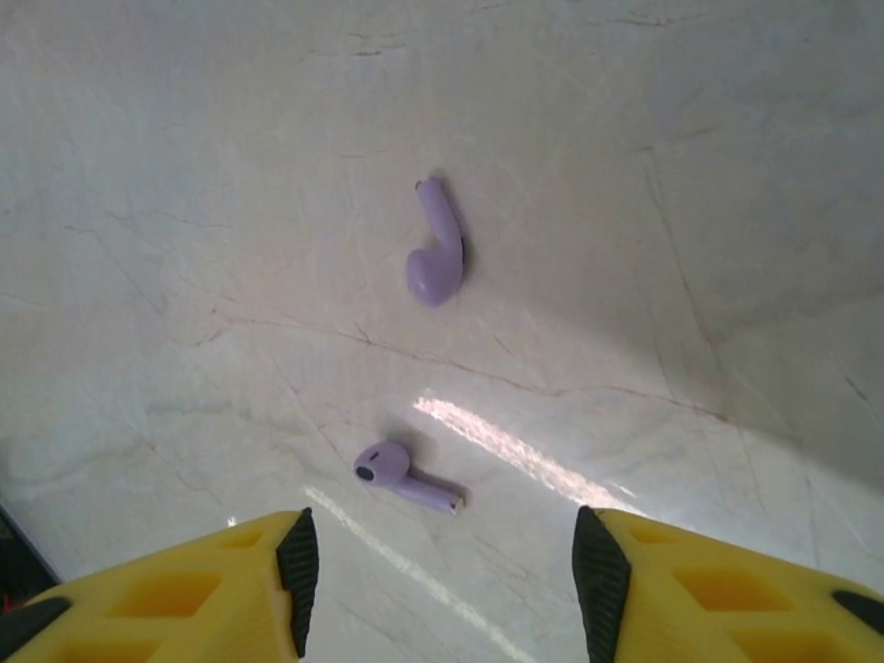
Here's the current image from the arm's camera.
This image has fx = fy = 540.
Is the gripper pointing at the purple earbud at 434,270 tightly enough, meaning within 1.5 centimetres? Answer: No.
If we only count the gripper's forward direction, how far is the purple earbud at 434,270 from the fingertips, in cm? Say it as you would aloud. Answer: Six centimetres.
